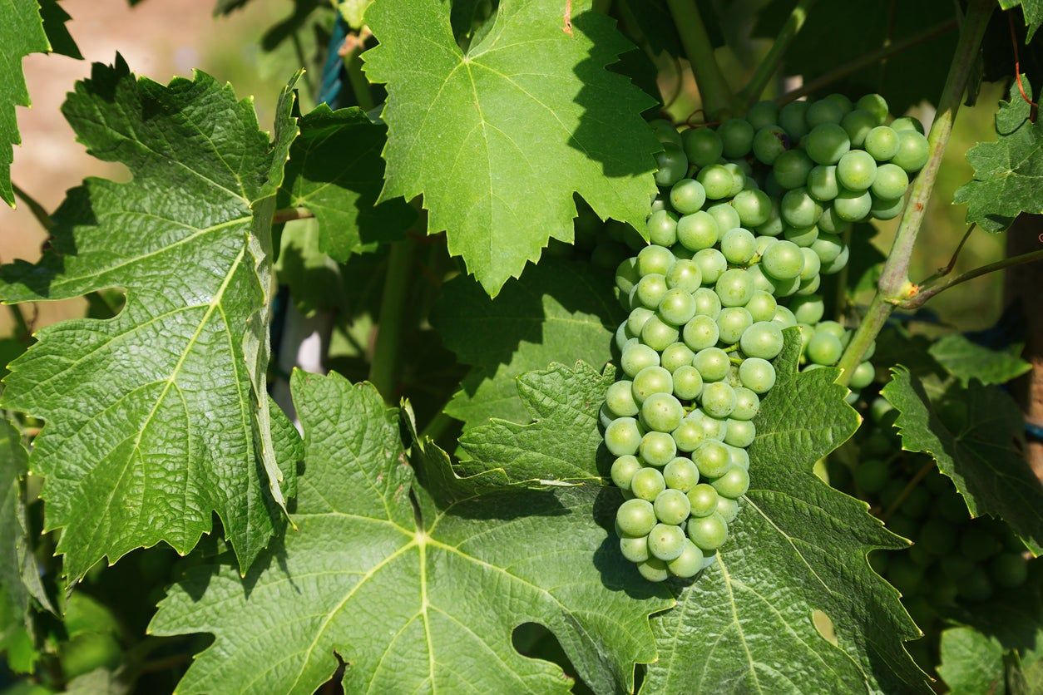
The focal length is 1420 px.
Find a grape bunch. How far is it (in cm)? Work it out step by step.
Position in the image: (734, 303)
Endpoints: (626, 558), (830, 95)
Span in pixels = √((830 − 626)² + (558 − 95)²) = 506 px
Physical span ≈ 16.0 cm
Depth = focal length × physical span ÷ span in pixels = 1420 × 16.0 ÷ 506 = 44.9 cm
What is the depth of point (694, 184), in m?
0.454
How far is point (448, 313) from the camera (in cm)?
49.9
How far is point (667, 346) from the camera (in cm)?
44.3
